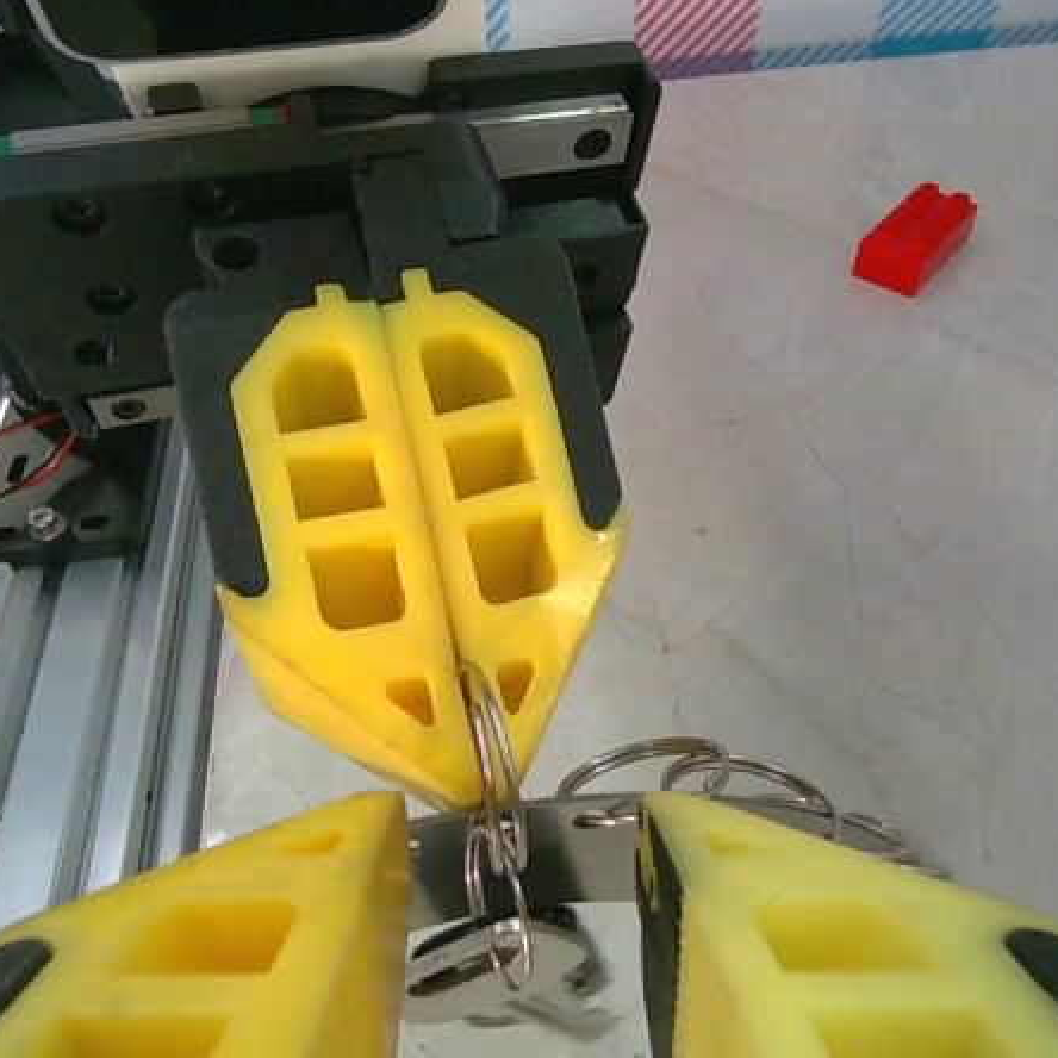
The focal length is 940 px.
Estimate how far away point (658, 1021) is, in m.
0.08
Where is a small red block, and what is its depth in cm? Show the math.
Position in the image: (913, 241)
Edges: (889, 215), (943, 265)
Size in the image = √((943 − 889)² + (265 − 215)²) = 74 px
Actual size ≈ 3.5 cm
Distance = focal length × actual size / size in the image = 940 × 3.5 / 74 = 44.5 cm
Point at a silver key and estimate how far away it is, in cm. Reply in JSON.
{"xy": [453, 980], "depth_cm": 11.0}
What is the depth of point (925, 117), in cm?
55.5
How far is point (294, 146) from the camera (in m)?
0.13
